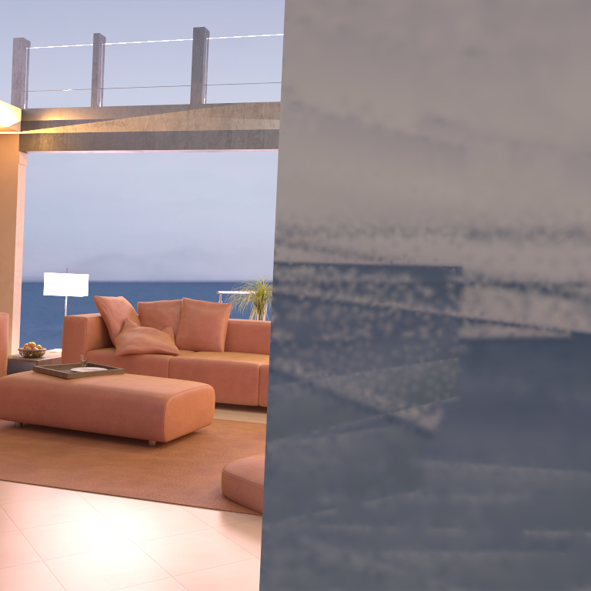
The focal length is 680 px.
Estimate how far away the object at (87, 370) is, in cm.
461.4
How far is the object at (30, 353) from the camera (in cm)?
599.8
